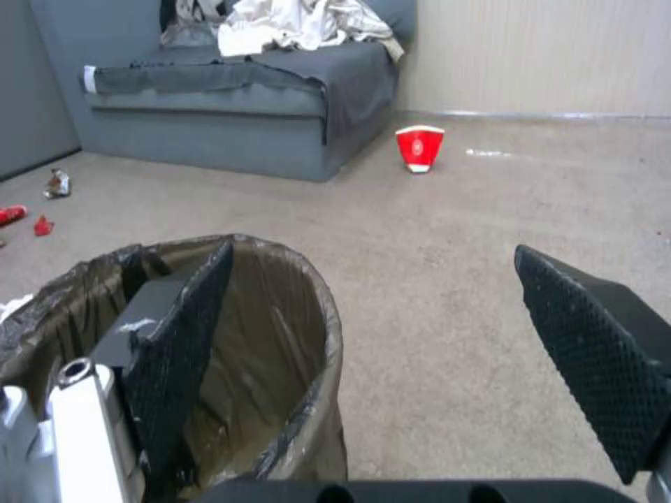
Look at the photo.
(1) Which of these two is further from the camera: the surface at x=293, y=203, the bag seen at x=280, y=336? Reply in plain English.
Solution: Of the surface at x=293, y=203 and the bag seen at x=280, y=336, the one farther from the camera is the surface at x=293, y=203.
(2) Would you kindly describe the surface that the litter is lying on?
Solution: The litter is lying on a beige, speckled floor.
(3) From this vantage point, how far off is the surface at x=490, y=56? Reply in plain English.
Solution: As far as I can tell, the surface at x=490, y=56 is 1407 mm from the camera.
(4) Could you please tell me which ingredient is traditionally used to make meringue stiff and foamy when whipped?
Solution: Egg whites
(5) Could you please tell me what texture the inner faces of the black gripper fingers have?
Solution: A fine, bumpy grid texture
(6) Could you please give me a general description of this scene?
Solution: A robot gripper is positioned with one finger over a lined trash bin in a room with a grey-blue sofa. Pale crumpled fabric is piled on the sofa, and a red and white carton stands on the floor nearby. A few other bits of litter are scattered on the left.
(7) Is the surface at x=450, y=245 further back in the scene than the surface at x=496, y=131?
Solution: no
(8) how far is it the bag seen at x=280, y=336 to the surface at x=496, y=131
Reply in plain English.
Solution: The vector from the bag seen at x=280, y=336 to the surface at x=496, y=131 has a length of 1269 mm.
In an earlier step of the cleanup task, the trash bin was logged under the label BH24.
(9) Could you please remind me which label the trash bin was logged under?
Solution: The trash bin was logged under the label BH24.
